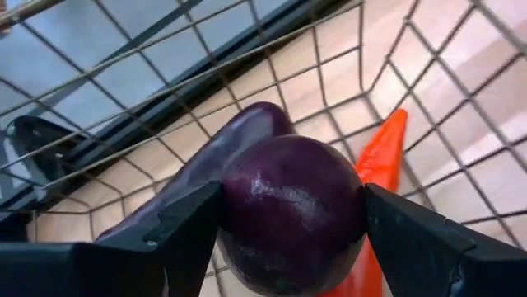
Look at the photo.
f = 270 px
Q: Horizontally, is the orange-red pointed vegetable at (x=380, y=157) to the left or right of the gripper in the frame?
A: Right.
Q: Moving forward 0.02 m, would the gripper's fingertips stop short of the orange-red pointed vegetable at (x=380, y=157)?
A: Yes.
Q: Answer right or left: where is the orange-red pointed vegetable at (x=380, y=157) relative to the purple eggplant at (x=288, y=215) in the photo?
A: Right.
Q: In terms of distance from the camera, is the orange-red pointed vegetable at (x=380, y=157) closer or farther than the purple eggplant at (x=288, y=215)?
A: Farther.
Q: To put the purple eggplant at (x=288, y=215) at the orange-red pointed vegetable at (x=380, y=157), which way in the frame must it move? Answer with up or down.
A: Up.
